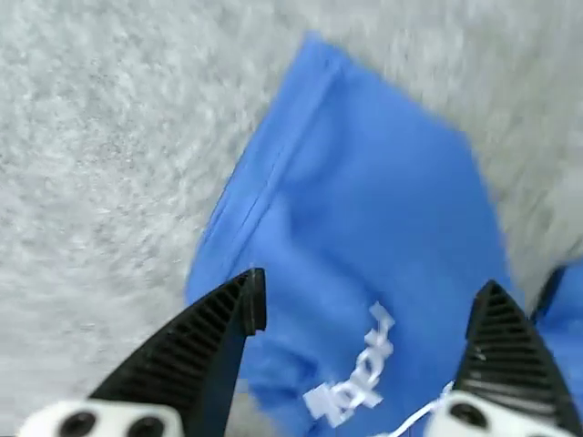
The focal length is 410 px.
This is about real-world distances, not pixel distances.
The segment joining point column 281, row 220 and point column 552, row 260 has a length of 5 in.
Point column 202, row 170 is at a depth of 7 in.
Point column 263, row 256 has a depth from the camera of 7 in.
The estimated depth of point column 379, row 272 from the camera is 8 in.
Point column 281, row 220 has a depth from the camera of 7 in.
